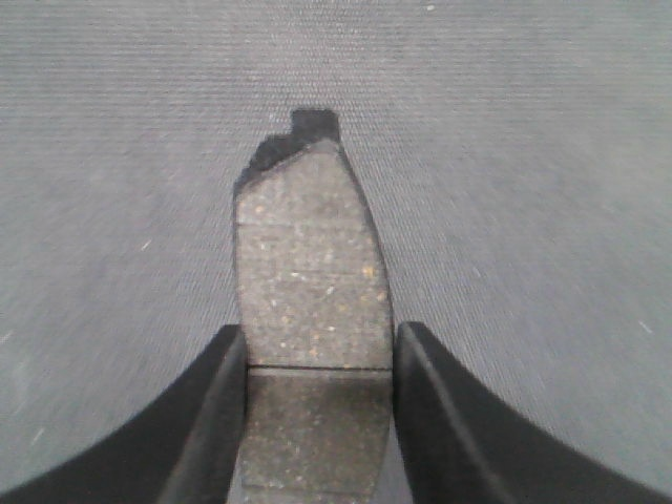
As seen in the photo, which lies farther from the camera: the point at [188, 483] or the point at [221, 412]?
the point at [221, 412]
Range to the point at [89, 336]?
7.8in
the depth at the point at [620, 47]?
8.8in
what is distance of the point at [474, 253] to the camera
8.3in
distance the point at [221, 412] and the point at [589, 446]
7.0in
How far away from the viewer does the point at [85, 327] sit?
7.8in
how far away is the point at [589, 446] from the camera in this shot
8.1in
